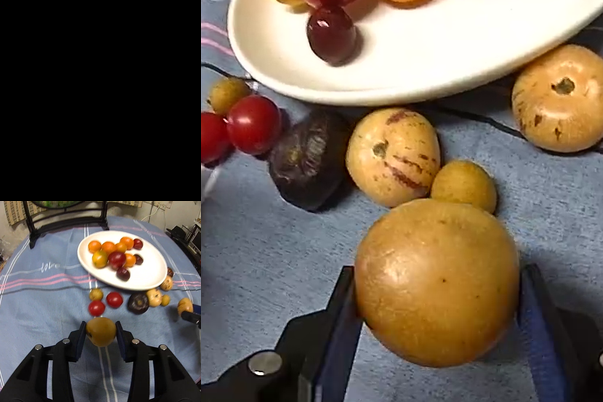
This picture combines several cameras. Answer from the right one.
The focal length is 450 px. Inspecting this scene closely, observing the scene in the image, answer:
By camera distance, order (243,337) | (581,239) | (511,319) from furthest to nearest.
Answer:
(243,337)
(581,239)
(511,319)

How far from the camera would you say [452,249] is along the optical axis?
0.347 feet

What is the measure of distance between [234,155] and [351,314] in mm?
173

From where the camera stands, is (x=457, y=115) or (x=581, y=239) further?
(x=457, y=115)

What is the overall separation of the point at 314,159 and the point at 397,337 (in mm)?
105

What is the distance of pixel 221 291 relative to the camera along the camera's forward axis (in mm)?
211

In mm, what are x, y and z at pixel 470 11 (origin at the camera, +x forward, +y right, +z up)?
(218, 35, 99)

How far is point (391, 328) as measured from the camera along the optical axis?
10.6cm

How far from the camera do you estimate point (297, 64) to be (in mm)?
238

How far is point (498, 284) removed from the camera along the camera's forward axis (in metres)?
0.106

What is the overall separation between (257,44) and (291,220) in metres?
0.109

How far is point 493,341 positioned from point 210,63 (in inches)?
10.76

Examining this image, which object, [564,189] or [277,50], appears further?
[277,50]

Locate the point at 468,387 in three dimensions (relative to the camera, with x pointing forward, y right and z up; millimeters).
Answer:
(152, 23, -68)

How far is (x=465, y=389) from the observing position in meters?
0.152

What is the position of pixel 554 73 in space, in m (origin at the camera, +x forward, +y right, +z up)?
(0.164, 0.060, 0.050)

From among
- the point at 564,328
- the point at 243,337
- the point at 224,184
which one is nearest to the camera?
the point at 564,328

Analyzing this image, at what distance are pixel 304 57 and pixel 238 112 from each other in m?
0.051

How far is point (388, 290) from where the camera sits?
0.348 feet

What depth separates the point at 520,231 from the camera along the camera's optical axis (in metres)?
0.169

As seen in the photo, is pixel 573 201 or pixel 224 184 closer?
pixel 573 201

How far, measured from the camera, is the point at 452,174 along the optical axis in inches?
6.58
